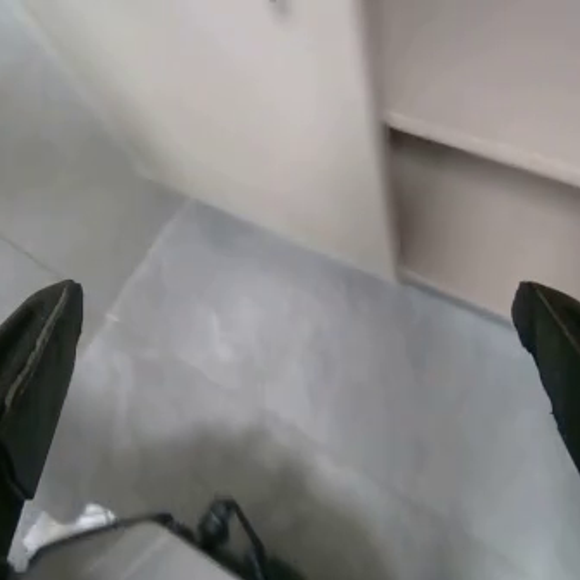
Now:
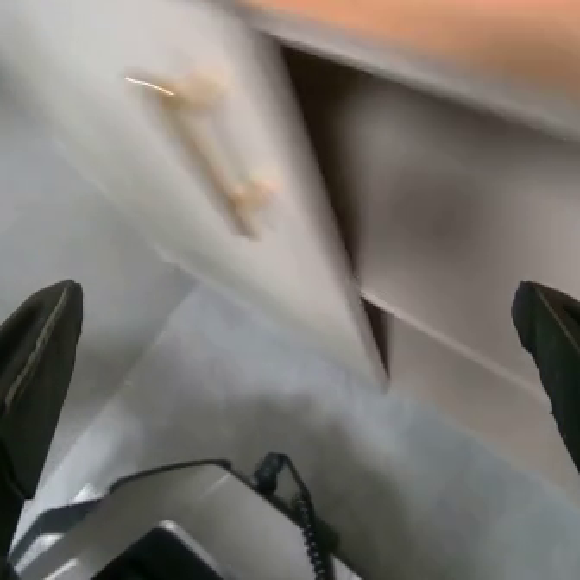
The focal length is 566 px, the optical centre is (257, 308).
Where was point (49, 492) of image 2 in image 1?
out of view
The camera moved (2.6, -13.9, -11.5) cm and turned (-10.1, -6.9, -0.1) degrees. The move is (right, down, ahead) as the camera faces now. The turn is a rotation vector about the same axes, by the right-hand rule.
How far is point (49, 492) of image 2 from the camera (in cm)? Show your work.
Same point in image 1: out of view, so can't triangulate
Depth ≈ 108.8 cm
